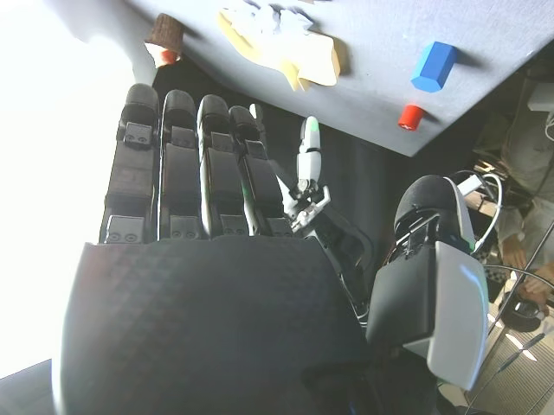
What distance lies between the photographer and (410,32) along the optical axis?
26.2 cm

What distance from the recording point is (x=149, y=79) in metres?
0.661

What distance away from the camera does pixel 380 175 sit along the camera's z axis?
2.937 ft

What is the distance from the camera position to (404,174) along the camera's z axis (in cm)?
86.7

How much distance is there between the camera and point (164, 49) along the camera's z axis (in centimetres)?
50.1

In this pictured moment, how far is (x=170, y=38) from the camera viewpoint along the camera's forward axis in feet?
1.635

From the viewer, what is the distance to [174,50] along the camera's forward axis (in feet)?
1.666

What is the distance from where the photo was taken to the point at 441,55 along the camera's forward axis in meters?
0.254
